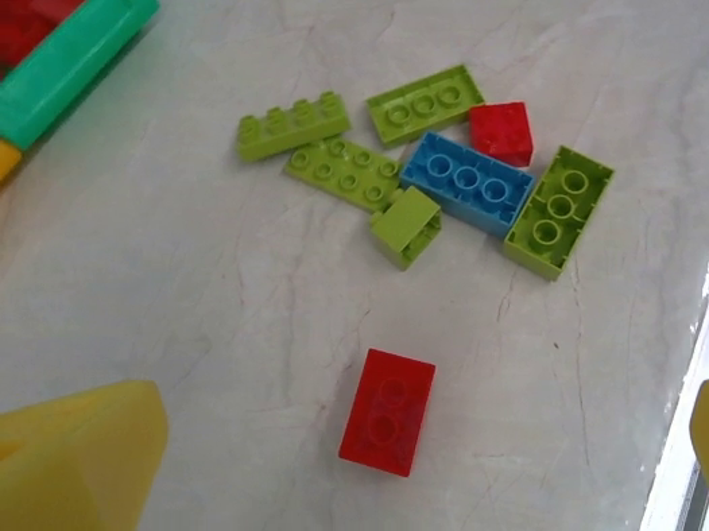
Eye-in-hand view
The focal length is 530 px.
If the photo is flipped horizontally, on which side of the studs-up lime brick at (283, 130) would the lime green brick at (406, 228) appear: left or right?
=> left
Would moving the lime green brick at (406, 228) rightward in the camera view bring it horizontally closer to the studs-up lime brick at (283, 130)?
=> no
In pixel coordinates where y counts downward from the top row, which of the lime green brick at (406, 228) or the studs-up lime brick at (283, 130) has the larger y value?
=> the lime green brick
